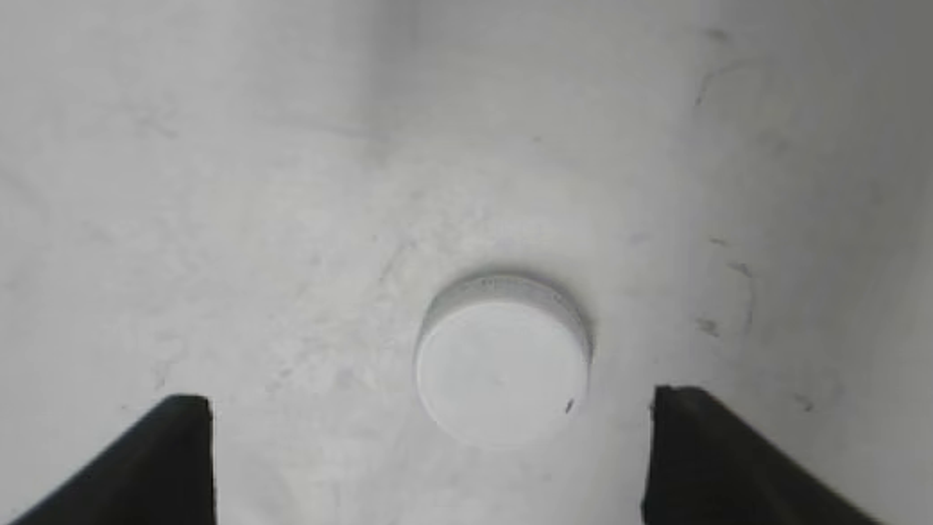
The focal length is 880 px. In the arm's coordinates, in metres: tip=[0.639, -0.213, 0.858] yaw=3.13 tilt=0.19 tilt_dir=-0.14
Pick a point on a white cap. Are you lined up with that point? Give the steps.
White cap: at (502, 361)
Spot straight below the gripper: (490, 253)
Gap right in the picture ≈ 0.003 m
Gap up in the picture ≈ -0.022 m
Picture right, in the arm's axes = (cos(yaw), sin(yaw)) = (cos(3.13), sin(3.13)) = (-1.000, 0.012)
Picture up, in the arm's axes = (-sin(yaw), cos(yaw)) = (-0.012, -1.000)
Move = gap right × picture right + gap up × picture up = 0.003 × (-1.000, 0.012) + (-0.022) × (-0.012, -1.000) = (-0.003, 0.022) m
Goal = tip + move = (0.639, -0.213) + (-0.003, 0.022) = (0.636, -0.191) m
Length of the move = √((-0.003)² + 0.022²) = 0.022 m
Lined up (within 0.02 m)? 0.022 ≥ 0.02, so no
